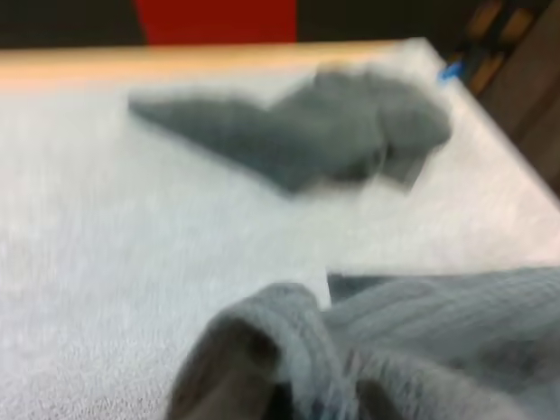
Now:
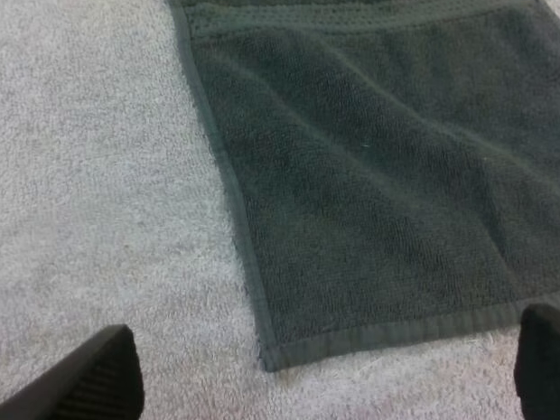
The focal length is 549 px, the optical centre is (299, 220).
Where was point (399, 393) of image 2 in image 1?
out of view
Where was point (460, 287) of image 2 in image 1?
out of view
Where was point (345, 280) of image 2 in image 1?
out of view
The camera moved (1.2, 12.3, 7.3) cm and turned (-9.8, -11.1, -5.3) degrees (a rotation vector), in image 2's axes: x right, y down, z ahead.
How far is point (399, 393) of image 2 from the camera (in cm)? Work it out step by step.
Match in image 1: out of view, so can't triangulate
Depth ~ 27.1 cm
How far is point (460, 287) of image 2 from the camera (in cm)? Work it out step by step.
Match in image 1: out of view, so can't triangulate
Depth ~ 29.9 cm
